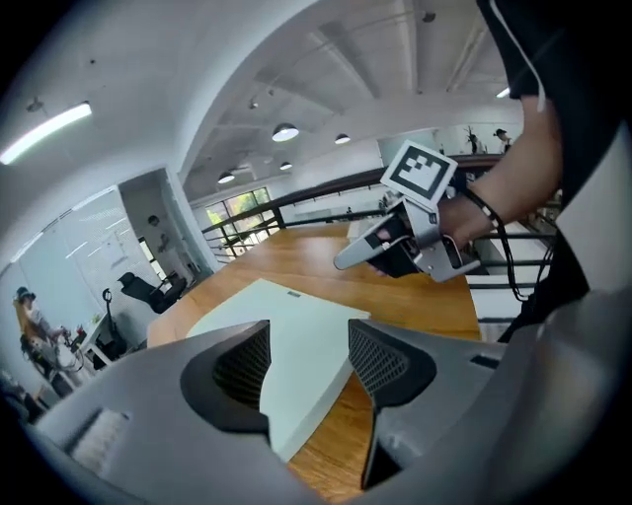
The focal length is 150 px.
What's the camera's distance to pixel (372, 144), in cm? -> Pixel (372, 144) sits about 489.2 cm away.
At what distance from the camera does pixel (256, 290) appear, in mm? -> About 362 mm from the camera.
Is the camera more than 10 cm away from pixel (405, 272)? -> yes
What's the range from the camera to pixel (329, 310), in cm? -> Estimated at 25.1 cm.
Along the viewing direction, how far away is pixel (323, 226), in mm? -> 868 mm, roughly.
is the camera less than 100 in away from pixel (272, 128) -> no
